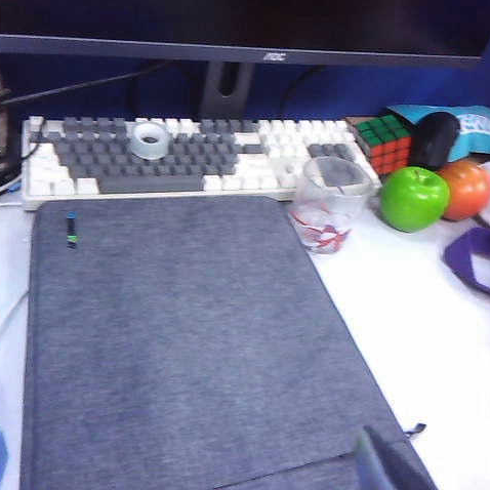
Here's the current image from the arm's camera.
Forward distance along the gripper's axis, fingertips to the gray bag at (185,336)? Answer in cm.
about 23.9 centimeters
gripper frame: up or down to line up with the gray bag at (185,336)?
down
